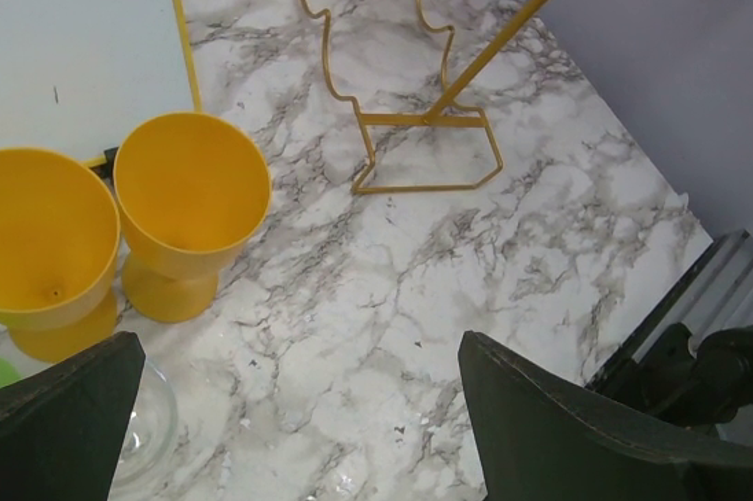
> Would the centre of the photo get closer to the yellow cup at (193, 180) if the yellow cup were nudged slightly rightward?
Yes
> If x were measured rightward from the left edge, which of the yellow cup and the image centre would have the higher x, the centre or the object?
The centre
